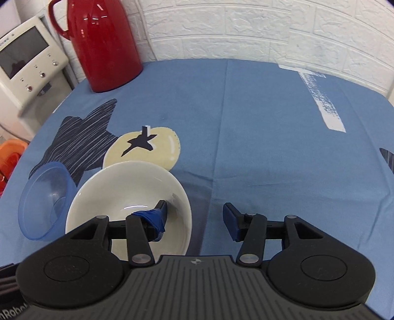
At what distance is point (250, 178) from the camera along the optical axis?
19.2 cm

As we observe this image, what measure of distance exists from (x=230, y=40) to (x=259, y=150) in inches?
10.95

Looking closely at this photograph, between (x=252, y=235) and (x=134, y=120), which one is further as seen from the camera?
(x=134, y=120)

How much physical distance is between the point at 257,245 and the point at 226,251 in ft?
0.32

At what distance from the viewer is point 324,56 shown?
295 millimetres

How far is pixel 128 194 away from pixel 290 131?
0.700 feet

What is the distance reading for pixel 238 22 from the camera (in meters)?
0.29

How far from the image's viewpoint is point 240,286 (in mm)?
43

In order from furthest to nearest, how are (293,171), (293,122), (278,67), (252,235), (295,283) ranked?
(278,67), (293,122), (293,171), (252,235), (295,283)

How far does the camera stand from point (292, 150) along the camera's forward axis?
20.7 centimetres

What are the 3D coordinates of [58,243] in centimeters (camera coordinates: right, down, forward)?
(-5.5, 3.3, 5.2)

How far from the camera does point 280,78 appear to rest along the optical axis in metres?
0.31

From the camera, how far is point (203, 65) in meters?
0.35

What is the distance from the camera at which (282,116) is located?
0.24 metres

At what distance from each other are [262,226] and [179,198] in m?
0.06

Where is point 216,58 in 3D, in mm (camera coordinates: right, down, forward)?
(44, -229, 370)

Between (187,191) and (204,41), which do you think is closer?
(187,191)

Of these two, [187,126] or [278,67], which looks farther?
[278,67]

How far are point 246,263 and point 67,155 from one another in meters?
0.30

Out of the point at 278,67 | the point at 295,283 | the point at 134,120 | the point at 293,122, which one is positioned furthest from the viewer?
the point at 278,67

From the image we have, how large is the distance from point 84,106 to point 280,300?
16.42 inches

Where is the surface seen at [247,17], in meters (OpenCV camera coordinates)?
(0.104, -0.294, 0.280)

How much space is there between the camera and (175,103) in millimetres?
281
